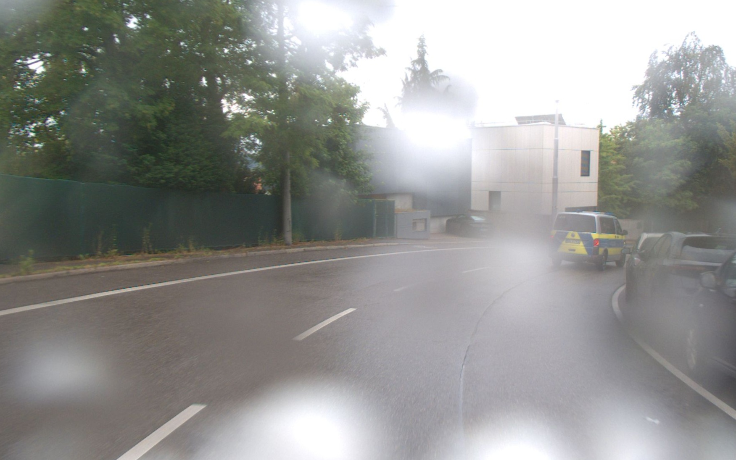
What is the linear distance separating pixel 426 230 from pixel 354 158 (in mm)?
7541

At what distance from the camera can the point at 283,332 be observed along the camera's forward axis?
28.5 feet

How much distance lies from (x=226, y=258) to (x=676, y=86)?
4988cm

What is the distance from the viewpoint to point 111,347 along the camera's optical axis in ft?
24.7

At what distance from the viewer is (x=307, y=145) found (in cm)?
2326

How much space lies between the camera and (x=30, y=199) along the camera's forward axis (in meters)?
14.7

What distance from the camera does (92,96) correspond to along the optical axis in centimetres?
1753

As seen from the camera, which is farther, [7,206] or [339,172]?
[339,172]

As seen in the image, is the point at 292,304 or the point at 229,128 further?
the point at 229,128

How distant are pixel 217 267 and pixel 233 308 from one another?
256 inches

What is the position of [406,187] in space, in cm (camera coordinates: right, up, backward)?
(226, 238, -3967)

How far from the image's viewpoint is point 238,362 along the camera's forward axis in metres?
6.99

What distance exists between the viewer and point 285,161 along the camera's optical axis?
2486cm

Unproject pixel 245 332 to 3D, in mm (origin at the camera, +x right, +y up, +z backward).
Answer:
(-1538, -1233, -8577)

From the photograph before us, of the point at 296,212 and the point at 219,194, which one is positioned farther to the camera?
the point at 296,212

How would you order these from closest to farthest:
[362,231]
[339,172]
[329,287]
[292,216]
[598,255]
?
[329,287], [598,255], [292,216], [339,172], [362,231]

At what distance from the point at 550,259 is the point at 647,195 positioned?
3358 cm

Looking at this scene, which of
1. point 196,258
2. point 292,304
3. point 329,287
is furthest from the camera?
point 196,258

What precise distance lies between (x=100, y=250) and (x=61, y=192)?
1807mm

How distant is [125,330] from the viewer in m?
8.48

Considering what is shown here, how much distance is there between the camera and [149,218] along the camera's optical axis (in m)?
18.8

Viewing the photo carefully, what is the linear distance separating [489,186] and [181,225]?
33038 mm

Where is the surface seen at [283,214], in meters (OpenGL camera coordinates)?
(-3.14, 0.54, -25.26)
